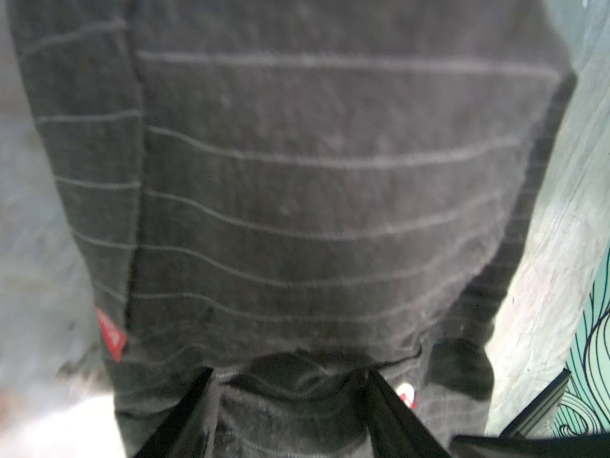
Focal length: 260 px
What's the distance from my viewpoint to pixel (39, 197)? Report lengths in cm.
Around 7 cm.
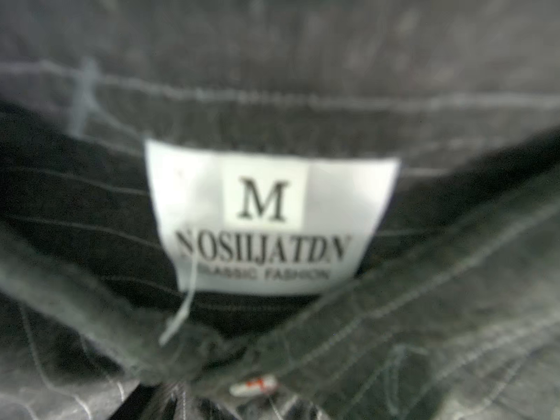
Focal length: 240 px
What's the distance from my viewpoint to pixel (169, 398)? Report lengths in cm.
Around 7 cm.
